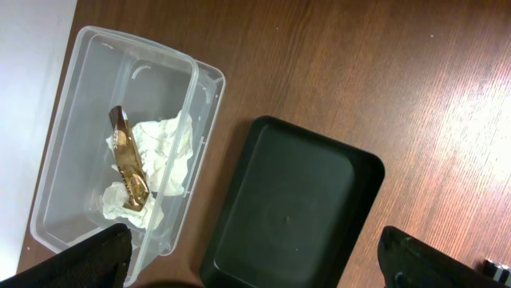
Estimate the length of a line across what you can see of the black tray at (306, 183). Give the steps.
Actual size ≈ 20.1 cm
Edge pixels: (226, 197), (354, 244)
Size in the image = √((354 - 226)² + (244 - 197)²) = 136 px
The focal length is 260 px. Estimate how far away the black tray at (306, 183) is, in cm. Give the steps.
Depth = focal length · actual size / size in the image = 260 · 20.1 / 136 = 38.4 cm
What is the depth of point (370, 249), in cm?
37.1
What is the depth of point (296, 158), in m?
0.385
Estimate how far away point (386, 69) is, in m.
0.358
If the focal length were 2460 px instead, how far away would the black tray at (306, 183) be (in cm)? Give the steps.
Depth = focal length · actual size / size in the image = 2460 · 20.1 / 136 = 363.6 cm
